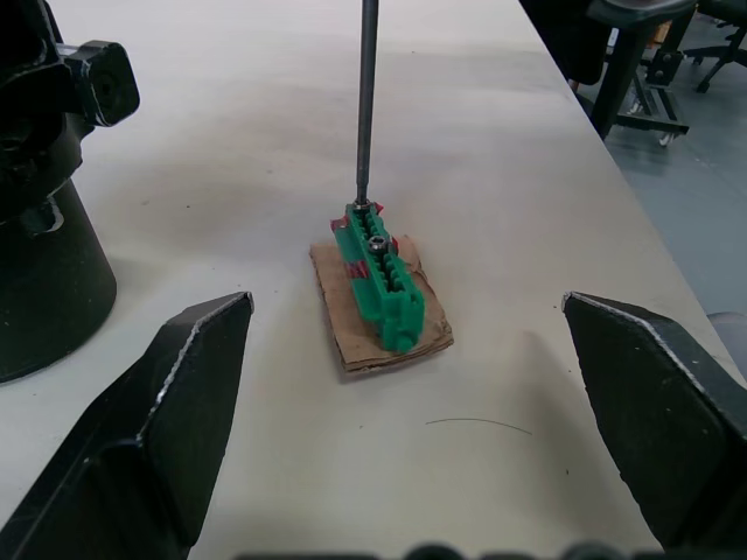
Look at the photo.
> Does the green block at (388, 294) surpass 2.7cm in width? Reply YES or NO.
NO.
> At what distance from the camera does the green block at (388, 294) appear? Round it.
10cm.
